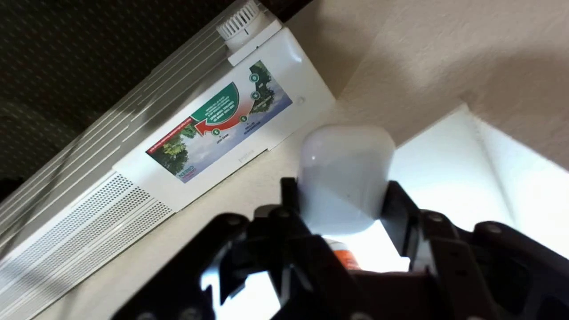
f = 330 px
Input: What's the depth to the radiator at (248, 120) in centimetres?
Output: 46.2 centimetres
Input: Between the radiator at (248, 120) and the whitish airpod case at (345, 178), how far is it in centimetres?
Output: 32.9 centimetres
Input: Measure the width of the whitish airpod case at (345, 178) from the image. Use centimetres.
Output: 4.3 centimetres
